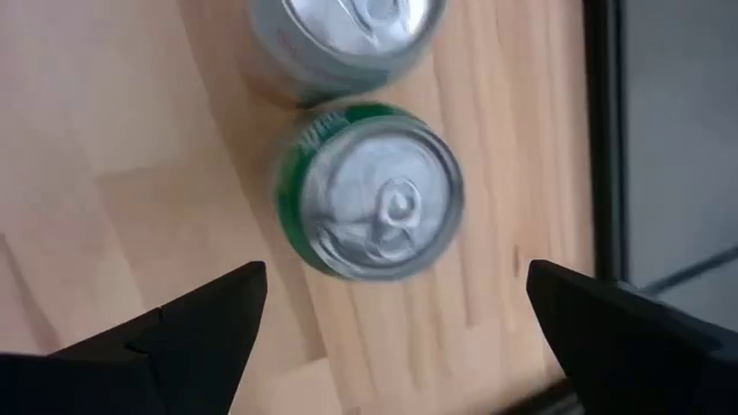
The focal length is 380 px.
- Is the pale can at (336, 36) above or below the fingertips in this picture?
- Above.
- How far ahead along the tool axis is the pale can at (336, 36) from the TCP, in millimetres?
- 16 millimetres.
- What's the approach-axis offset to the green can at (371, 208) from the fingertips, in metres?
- 0.008 metres.
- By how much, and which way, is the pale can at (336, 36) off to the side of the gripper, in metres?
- 0.019 metres to the left.
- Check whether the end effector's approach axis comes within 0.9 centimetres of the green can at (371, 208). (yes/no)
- No.
